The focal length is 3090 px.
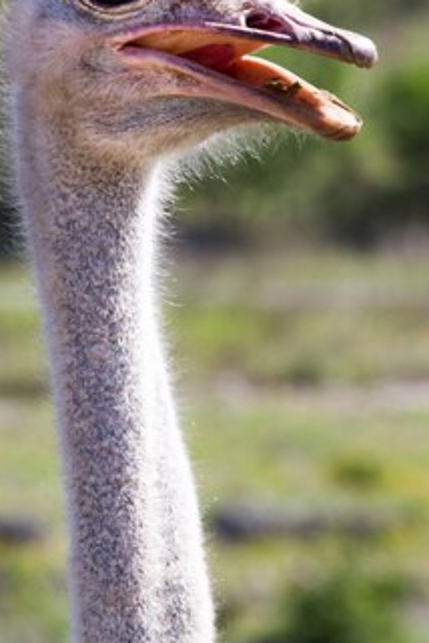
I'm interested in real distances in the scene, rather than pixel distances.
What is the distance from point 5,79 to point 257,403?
14510 millimetres

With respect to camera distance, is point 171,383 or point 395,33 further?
point 395,33

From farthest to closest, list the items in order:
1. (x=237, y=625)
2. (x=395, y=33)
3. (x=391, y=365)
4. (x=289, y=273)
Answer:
(x=395, y=33) → (x=289, y=273) → (x=391, y=365) → (x=237, y=625)

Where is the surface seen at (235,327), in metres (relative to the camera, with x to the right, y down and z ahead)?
(0.14, 0.04, 20.06)

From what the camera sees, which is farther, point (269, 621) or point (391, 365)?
point (391, 365)

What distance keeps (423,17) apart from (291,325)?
11008 millimetres

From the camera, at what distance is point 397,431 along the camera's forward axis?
16.4 metres

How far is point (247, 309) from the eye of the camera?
67.3 ft

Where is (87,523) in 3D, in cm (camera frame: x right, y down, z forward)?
(-13, 21, 319)

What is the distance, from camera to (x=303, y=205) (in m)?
24.5

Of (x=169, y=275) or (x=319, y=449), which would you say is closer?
(x=169, y=275)

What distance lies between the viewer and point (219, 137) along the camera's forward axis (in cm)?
338

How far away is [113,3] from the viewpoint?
130 inches

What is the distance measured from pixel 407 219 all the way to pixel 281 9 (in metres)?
21.5

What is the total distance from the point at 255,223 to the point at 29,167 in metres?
20.9

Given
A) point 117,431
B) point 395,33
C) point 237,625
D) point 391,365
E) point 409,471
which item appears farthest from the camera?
point 395,33

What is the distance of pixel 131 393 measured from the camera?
3242 mm

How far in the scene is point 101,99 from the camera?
3.29m

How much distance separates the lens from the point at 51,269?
10.9 feet

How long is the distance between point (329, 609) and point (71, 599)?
8.31 m

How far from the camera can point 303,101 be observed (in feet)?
10.4

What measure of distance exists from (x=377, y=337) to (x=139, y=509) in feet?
53.6

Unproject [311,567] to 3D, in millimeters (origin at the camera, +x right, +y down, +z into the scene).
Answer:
(403, 1022, 12860)
